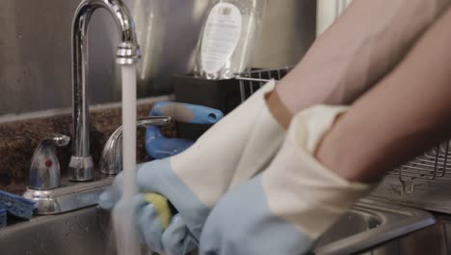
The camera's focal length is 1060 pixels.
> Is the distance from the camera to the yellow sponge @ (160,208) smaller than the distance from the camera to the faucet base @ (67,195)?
yep
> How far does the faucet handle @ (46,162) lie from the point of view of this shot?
approx. 1.58m
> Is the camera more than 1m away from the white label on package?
yep
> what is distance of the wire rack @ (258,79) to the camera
approx. 1.72m
